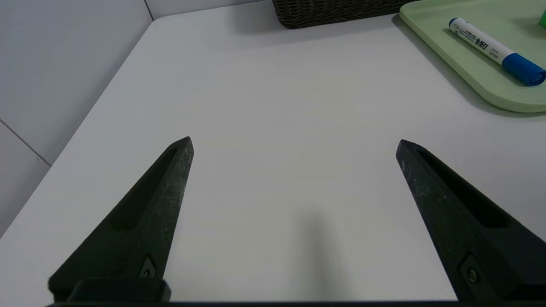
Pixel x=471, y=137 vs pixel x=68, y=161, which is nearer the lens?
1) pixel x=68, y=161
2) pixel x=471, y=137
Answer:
2
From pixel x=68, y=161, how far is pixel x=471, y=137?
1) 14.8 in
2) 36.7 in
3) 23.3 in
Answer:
1
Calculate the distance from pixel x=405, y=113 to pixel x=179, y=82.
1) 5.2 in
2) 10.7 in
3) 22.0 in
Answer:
2
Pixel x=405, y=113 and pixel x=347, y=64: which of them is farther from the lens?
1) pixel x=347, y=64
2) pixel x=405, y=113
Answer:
1
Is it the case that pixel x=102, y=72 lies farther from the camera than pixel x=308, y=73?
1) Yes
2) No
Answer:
1
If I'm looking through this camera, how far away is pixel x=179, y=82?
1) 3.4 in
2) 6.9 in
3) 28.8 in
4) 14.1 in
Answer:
4
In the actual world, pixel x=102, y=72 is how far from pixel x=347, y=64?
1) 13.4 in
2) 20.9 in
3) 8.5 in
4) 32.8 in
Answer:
1
